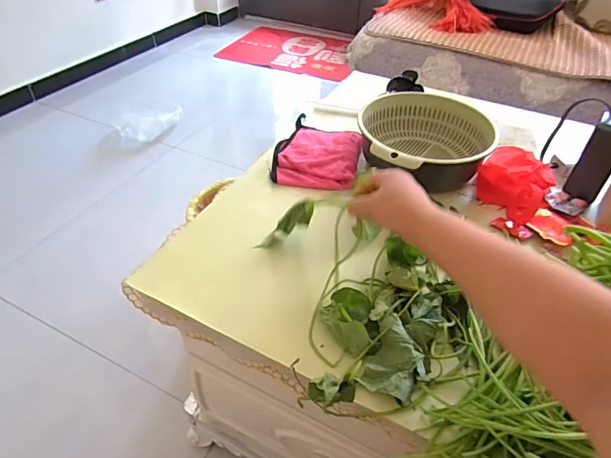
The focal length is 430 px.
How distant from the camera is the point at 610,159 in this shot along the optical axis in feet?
2.110

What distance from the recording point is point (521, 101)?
128.0 centimetres

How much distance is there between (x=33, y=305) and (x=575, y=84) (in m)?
2.025

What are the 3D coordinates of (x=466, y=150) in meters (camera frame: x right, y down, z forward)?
(0.286, -0.140, 0.766)

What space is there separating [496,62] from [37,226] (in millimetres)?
2034

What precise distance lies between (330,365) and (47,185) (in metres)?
2.102

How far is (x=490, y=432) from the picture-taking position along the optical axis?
0.391 m

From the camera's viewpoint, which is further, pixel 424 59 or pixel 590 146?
pixel 424 59

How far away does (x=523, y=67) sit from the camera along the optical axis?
1274mm

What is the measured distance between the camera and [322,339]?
48.7cm

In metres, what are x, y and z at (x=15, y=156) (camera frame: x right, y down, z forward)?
(-1.358, -0.340, 2.008)

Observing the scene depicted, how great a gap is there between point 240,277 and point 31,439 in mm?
1292

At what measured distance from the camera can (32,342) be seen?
4.568ft

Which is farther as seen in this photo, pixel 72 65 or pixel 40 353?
pixel 72 65

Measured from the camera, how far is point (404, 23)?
1.501 metres

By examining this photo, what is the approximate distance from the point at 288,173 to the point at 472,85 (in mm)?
911

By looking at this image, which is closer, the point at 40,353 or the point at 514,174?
the point at 514,174

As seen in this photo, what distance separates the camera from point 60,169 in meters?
2.184

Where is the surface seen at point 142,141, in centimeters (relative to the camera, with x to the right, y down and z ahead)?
(-65.9, -35.5, 174.2)

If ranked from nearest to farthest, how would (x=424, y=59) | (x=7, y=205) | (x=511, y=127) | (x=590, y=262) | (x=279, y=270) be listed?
1. (x=590, y=262)
2. (x=279, y=270)
3. (x=511, y=127)
4. (x=424, y=59)
5. (x=7, y=205)

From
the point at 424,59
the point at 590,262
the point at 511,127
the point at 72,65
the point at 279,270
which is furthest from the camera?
the point at 72,65

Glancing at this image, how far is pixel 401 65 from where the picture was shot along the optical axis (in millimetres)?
1407

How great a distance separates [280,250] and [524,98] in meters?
1.051
